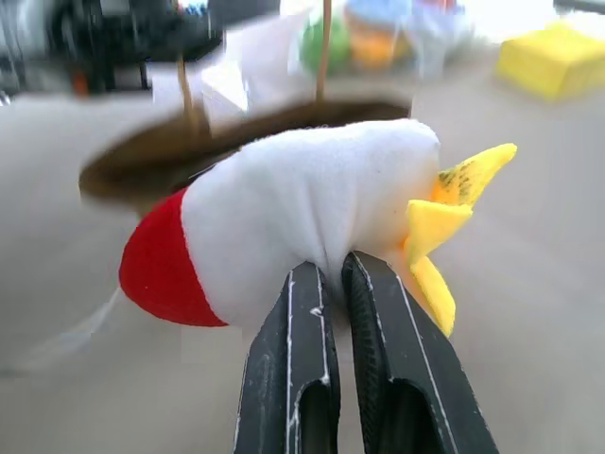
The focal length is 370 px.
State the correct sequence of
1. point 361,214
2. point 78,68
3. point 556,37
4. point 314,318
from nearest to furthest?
point 314,318 < point 361,214 < point 78,68 < point 556,37

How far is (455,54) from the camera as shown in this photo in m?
0.473

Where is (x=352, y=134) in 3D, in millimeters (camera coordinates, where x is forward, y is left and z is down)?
(95, -14, -23)

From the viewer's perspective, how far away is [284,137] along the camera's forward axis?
9.6cm

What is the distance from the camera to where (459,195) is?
102 mm

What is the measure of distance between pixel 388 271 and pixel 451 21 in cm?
50.4

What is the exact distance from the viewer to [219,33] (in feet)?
0.609

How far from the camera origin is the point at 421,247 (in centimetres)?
10.1

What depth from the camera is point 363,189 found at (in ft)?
0.303

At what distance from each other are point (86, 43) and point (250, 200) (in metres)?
0.173

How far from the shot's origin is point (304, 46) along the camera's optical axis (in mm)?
494

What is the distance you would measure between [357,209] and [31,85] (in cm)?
23.2

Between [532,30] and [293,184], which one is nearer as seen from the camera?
[293,184]

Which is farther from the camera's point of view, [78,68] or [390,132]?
[78,68]

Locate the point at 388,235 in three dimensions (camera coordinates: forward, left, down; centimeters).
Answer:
(10.1, -2.5, 0.2)

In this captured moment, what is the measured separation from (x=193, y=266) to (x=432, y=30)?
0.472 m

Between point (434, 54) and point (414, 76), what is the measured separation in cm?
3.5

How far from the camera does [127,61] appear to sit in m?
0.203

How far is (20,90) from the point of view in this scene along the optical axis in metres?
0.238

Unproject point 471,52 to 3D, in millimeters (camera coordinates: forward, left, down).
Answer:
(485, -227, -230)

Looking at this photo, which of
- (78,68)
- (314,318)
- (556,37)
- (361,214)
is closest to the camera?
(314,318)

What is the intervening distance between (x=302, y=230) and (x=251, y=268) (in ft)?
0.070

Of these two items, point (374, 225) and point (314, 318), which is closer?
point (314, 318)
